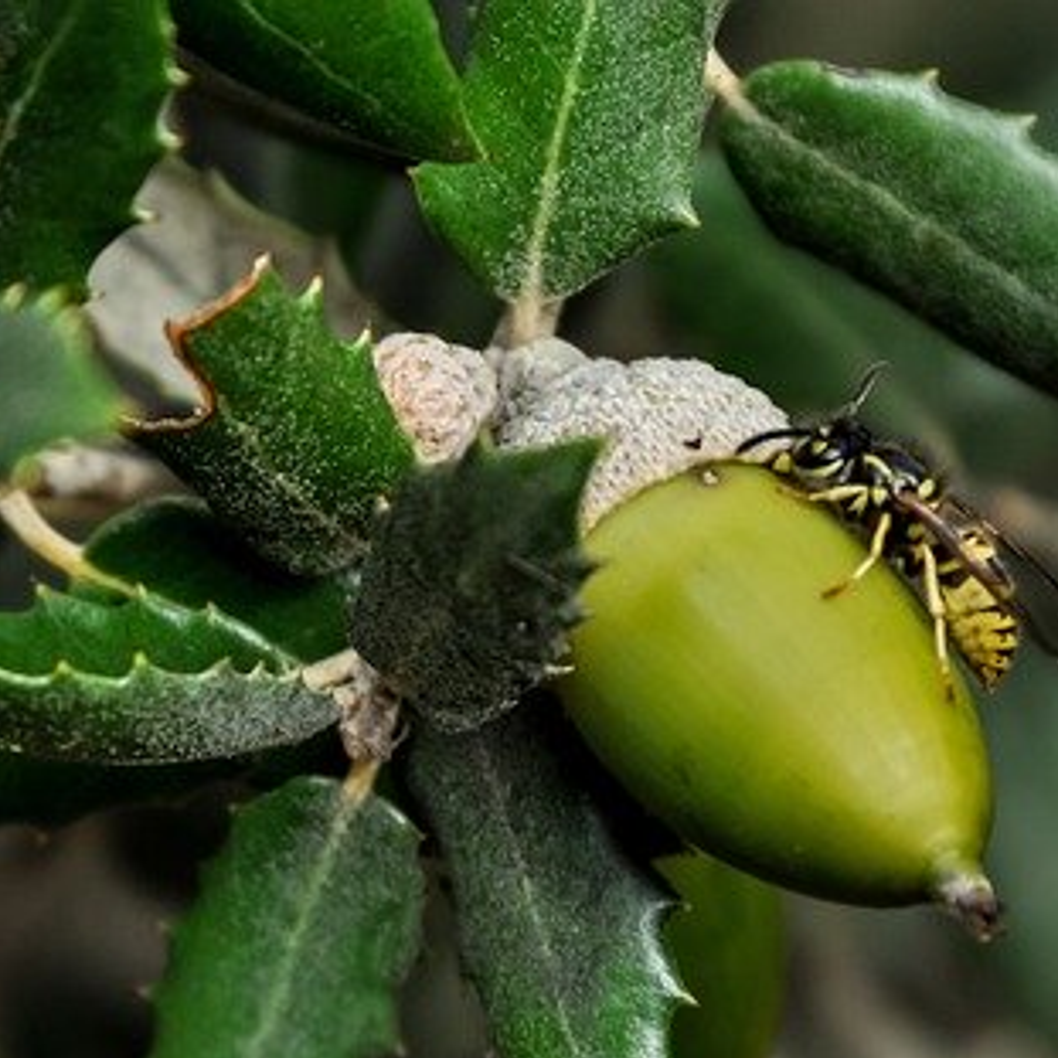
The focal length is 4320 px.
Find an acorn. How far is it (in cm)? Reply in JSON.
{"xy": [756, 648], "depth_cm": 16.8}
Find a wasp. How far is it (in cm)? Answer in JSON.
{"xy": [920, 539], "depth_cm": 17.3}
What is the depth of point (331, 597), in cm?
17.7
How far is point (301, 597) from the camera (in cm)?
17.8
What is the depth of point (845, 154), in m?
0.185
